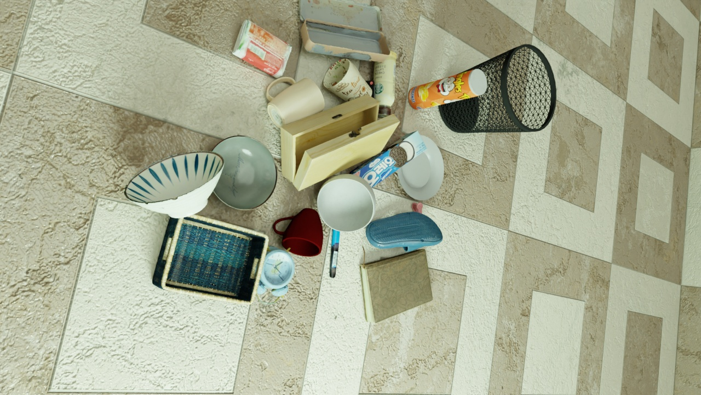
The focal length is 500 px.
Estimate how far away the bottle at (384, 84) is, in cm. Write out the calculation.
Edge pixels: (390, 51), (387, 115)
Physical size across the view ~ 16.0 cm
Size in the image = sqrt((390 - 387)**2 + (115 - 51)**2) = 64 px
Depth = focal length * physical size / size in the image = 500 * 16.0 / 64 = 125.0 cm
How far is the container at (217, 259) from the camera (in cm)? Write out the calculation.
Edge pixels: (161, 247), (260, 272)
Physical size across the view ~ 19.9 cm
Size in the image = sqrt((260 - 161)**2 + (272 - 247)**2) = 102 px
Depth = focal length * physical size / size in the image = 500 * 19.9 / 102 = 97.5 cm
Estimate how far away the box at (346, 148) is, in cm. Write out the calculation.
Edge pixels: (281, 172), (399, 120)
Physical size across the view ~ 28.4 cm
Size in the image = sqrt((399 - 281)**2 + (172 - 120)**2) = 129 px
Depth = focal length * physical size / size in the image = 500 * 28.4 / 129 = 110.1 cm
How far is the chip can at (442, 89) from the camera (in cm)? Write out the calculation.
Edge pixels: (407, 99), (486, 80)
Physical size across the view ~ 20.5 cm
Size in the image = sqrt((486 - 407)**2 + (99 - 80)**2) = 81 px
Depth = focal length * physical size / size in the image = 500 * 20.5 / 81 = 126.5 cm
